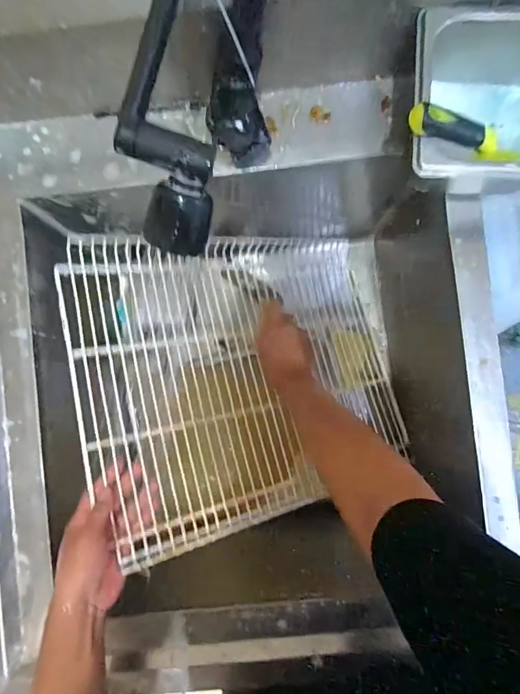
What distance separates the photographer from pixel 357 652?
39.7 centimetres

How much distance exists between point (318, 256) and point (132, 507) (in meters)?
0.50

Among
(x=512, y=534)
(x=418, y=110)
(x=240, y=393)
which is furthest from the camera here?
(x=240, y=393)

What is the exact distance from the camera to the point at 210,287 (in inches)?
23.33

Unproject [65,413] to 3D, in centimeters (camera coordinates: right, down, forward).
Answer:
(-24.5, 8.3, 48.7)

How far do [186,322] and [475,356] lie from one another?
1.222 feet

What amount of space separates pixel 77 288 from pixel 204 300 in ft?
0.56

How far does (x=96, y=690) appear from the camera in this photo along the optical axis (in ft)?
1.17

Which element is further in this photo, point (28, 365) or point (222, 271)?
point (222, 271)

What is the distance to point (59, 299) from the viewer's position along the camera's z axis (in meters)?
0.50

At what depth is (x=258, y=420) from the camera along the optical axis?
1.820 ft

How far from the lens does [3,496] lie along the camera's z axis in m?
0.44

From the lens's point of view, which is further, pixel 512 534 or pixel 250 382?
pixel 250 382

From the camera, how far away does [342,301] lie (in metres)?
0.70

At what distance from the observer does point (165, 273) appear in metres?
0.56

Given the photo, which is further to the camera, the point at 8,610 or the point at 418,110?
the point at 8,610

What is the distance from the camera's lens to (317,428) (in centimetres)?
56.7

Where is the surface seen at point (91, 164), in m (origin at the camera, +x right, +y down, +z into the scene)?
(-0.200, -0.215, 0.470)

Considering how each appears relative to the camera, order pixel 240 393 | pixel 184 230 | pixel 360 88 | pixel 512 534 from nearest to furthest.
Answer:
pixel 184 230, pixel 512 534, pixel 360 88, pixel 240 393

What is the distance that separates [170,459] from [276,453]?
15.0cm

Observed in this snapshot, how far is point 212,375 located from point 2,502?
0.940 feet

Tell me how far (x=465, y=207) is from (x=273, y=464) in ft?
1.31

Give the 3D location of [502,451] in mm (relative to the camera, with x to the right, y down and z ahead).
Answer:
(270, 116, 426)
